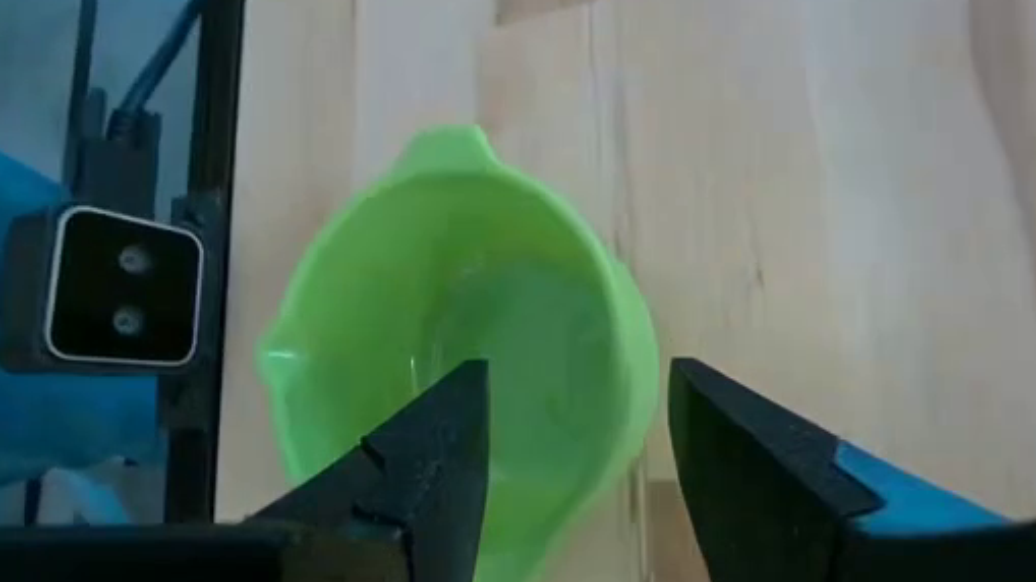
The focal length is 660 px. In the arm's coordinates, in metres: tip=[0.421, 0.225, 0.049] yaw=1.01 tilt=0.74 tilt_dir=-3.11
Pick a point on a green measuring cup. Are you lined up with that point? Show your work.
Green measuring cup: pixel (456, 271)
Where the gripper would land if lowered straight down: (669, 397)
Offset right in the picture ~ -0.050 m
Offset up in the picture ~ 0.032 m
Picture right, in the arm's axes = (cos(yaw), sin(yaw)) = (cos(1.01), sin(1.01)) = (0.532, 0.847)
Picture up, in the arm's axes = (-sin(yaw), cos(yaw)) = (-0.847, 0.532)
Move = offset right * picture right + offset up * picture up = -0.050 * (0.532, 0.847) + 0.032 * (-0.847, 0.532) = (-0.054, -0.025) m
Goal = tip + move = (0.421, 0.225) + (-0.054, -0.025) = (0.367, 0.200) m
Length of the move = sqrt((-0.054)**2 + (-0.025)**2) = 0.060 m
Lined up (within 0.02 m)? 0.060 >= 0.02, so no
